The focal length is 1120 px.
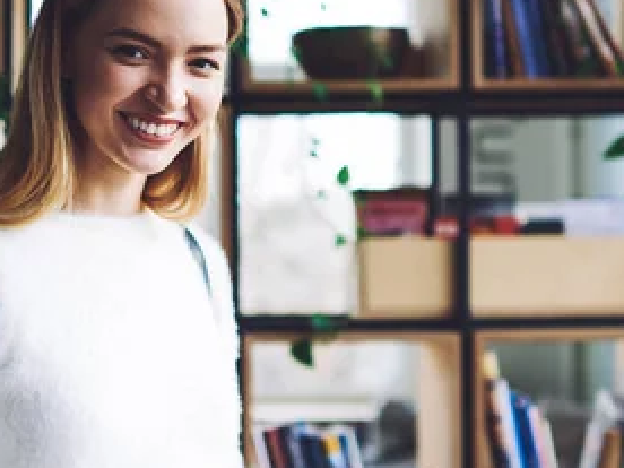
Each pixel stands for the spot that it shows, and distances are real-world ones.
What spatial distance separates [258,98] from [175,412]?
4.22ft

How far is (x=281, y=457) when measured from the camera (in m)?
2.30

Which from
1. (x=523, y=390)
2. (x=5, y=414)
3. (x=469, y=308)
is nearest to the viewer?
(x=5, y=414)

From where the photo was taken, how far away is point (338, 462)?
232 cm

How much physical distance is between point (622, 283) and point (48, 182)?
1.58 m

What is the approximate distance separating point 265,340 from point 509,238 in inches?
21.3

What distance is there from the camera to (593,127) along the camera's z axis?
5.45 metres

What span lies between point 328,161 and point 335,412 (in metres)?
3.38

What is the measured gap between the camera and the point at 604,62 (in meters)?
2.39

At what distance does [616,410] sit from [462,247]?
493mm

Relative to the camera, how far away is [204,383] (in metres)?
1.14

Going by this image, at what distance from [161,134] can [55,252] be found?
0.16 meters

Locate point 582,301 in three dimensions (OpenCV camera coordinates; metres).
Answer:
(0.55, 0.14, 2.36)

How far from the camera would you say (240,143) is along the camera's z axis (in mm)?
2291

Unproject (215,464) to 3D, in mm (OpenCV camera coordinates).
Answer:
(-98, 236, 1136)

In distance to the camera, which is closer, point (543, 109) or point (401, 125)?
point (543, 109)

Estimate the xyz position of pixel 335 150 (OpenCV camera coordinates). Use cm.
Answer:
(5, -17, 233)

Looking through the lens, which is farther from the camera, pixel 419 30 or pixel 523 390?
pixel 523 390

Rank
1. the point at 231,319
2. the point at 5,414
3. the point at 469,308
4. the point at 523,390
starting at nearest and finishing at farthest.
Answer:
the point at 5,414, the point at 231,319, the point at 469,308, the point at 523,390

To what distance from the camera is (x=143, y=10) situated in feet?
3.39

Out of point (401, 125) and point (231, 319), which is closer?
point (231, 319)

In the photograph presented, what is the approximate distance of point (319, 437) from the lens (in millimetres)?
2323

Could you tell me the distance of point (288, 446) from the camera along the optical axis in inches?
90.7
